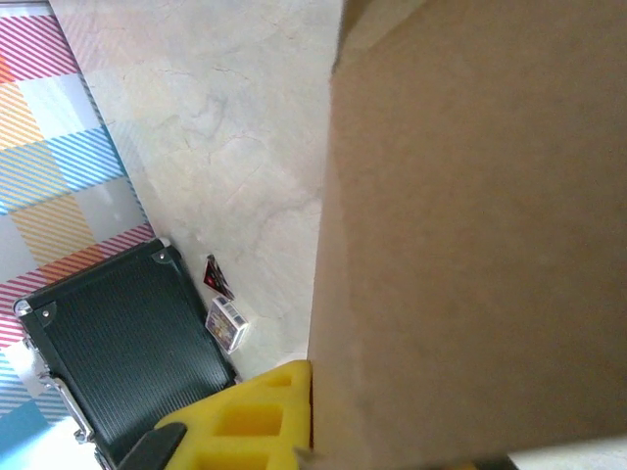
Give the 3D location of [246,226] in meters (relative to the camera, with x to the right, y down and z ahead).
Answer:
(-0.070, -0.011, 0.430)

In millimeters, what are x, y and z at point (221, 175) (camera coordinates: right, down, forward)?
(-96, -66, 422)

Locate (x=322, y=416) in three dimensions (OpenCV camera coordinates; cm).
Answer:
(0.2, 3.1, 6.5)

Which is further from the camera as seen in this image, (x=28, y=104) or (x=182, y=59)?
(x=28, y=104)

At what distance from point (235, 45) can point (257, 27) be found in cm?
3.3

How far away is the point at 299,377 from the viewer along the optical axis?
3.13 inches

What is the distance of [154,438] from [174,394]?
57.8 centimetres

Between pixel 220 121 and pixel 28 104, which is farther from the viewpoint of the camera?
pixel 28 104

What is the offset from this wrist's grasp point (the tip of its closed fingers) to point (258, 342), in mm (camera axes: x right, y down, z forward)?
(-73, 113, 445)

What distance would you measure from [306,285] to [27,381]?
476 mm

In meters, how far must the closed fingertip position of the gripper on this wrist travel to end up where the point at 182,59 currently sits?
0.380

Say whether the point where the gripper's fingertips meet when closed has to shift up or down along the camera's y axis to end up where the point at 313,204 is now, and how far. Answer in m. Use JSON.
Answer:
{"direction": "up", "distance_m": 0.063}

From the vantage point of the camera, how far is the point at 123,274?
52.9cm

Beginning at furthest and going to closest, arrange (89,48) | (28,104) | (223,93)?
(28,104)
(89,48)
(223,93)

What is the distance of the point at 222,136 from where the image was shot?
0.389 meters

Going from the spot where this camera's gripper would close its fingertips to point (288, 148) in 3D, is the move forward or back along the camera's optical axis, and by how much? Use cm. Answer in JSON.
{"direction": "forward", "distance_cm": 23.7}

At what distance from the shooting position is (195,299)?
600mm

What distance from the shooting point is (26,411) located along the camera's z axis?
0.564 meters

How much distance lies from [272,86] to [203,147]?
0.143 meters

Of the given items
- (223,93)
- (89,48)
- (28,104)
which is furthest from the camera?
(28,104)

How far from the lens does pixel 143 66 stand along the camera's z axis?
438 millimetres

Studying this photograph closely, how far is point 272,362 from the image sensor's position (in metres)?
0.533

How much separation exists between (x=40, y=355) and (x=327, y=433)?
0.546m

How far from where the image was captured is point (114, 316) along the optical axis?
51.8cm

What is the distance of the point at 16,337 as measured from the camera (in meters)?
0.556

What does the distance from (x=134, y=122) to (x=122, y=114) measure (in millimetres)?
30

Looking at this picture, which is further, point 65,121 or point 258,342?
point 65,121
